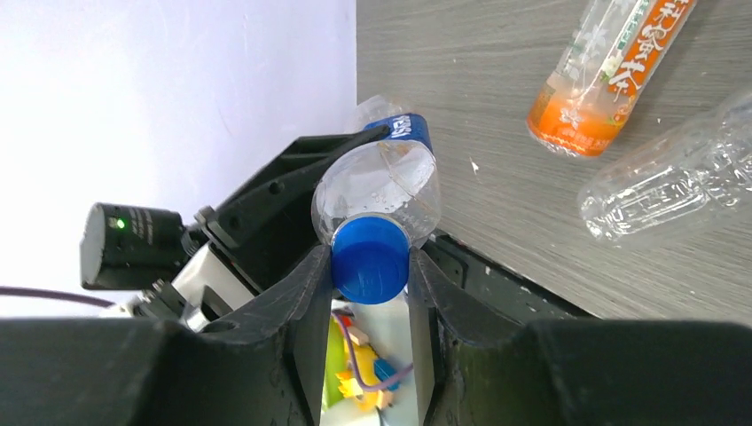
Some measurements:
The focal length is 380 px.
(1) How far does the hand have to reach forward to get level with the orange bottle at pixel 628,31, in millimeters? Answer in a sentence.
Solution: In the pointing direction, the distance still to close between the jaws and the orange bottle at pixel 628,31 is 149 millimeters.
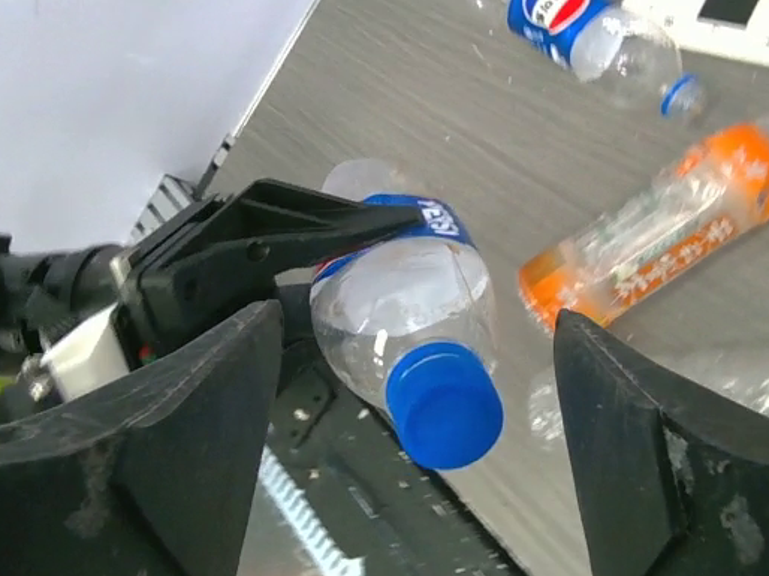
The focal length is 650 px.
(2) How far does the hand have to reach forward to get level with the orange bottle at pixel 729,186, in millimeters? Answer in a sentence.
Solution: In the pointing direction, the distance still to close between the jaws and the orange bottle at pixel 729,186 is 181 millimeters.
